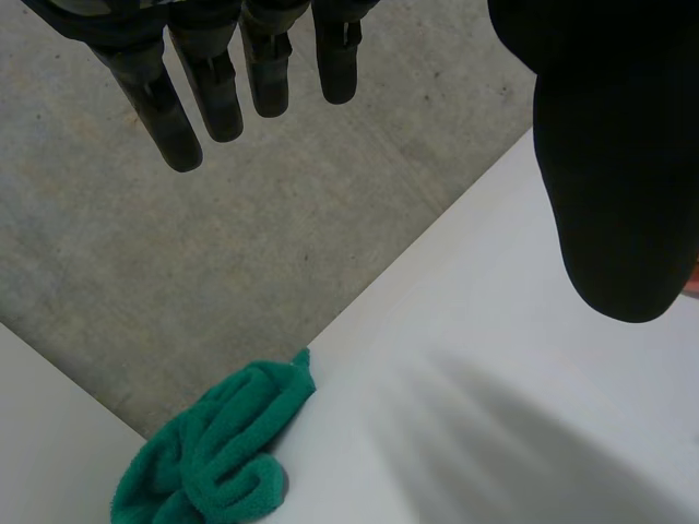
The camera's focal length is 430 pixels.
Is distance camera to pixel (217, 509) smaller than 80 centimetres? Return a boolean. True
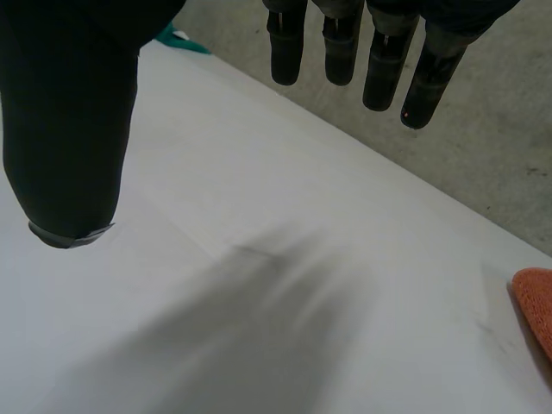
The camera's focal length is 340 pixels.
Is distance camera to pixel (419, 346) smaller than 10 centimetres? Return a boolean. False
